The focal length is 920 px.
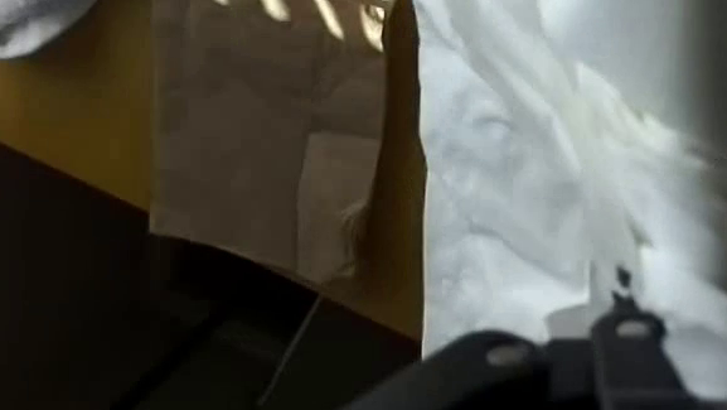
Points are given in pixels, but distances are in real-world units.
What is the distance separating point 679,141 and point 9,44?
1.449 ft

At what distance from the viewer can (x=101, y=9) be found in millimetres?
499

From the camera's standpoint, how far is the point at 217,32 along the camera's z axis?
46.5cm

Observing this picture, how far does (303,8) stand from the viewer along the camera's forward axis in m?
0.438

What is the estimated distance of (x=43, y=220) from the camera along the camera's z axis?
1.146 metres

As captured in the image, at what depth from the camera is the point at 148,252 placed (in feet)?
4.677

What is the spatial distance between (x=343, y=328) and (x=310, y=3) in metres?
0.489

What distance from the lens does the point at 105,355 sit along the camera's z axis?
52.93 inches

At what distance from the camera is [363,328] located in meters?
0.867

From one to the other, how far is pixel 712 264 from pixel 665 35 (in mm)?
35

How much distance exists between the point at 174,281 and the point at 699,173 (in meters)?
1.396

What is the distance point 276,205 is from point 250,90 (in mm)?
64

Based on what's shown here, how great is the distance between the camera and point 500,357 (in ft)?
0.385

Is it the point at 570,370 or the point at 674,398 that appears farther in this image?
the point at 570,370

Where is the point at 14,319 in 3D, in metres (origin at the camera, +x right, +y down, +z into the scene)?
(-0.407, 0.135, 1.161)

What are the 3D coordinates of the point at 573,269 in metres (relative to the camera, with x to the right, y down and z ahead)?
(0.036, 0.011, 0.156)

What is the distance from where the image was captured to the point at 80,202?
1.209 m

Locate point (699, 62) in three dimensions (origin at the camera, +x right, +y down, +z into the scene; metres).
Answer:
(0.051, -0.022, 0.134)
